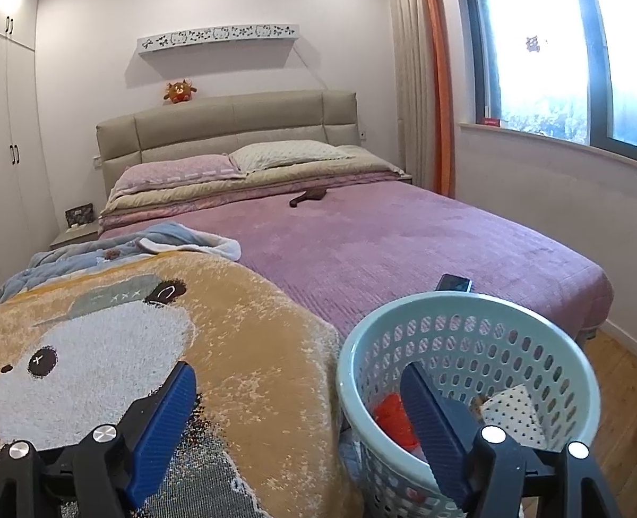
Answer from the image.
Say which is more distant from the camera: the spot at pixel <408, 260> or the red scrap seen at <389, 414>.

I think the spot at pixel <408, 260>.

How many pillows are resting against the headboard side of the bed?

There are two pillows at the headboard side of the bed.

In this image, which is closer: the spot at pixel <89, 85> or the bed seen at <381, 244>?

The bed seen at <381, 244>, I think.

Please determine how far apart the bed seen at <381, 244> and the mint basket seen at <466, 313> are. (Unit: mm) A rough figure will do.

That's roughly 620 mm.

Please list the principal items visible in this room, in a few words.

Bed, pillows, basket, blankets, curtains, window, wardrobe

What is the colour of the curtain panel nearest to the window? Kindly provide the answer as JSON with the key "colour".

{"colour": "orange"}

